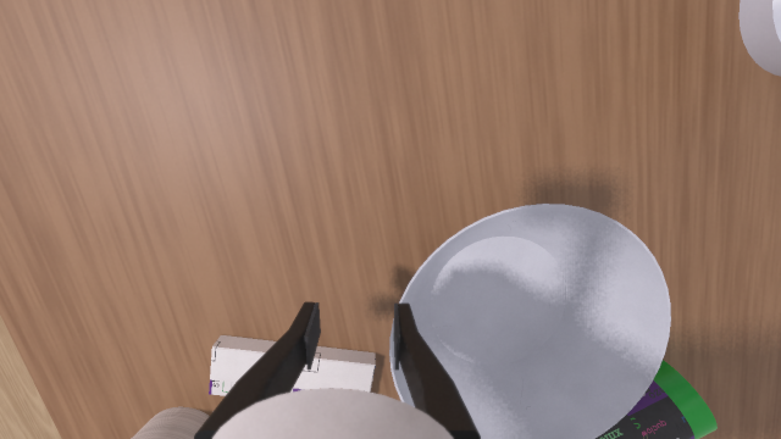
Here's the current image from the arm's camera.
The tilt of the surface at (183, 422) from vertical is 8°.
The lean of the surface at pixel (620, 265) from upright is 30°.
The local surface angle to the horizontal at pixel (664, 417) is 33°.
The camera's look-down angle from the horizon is 77°.
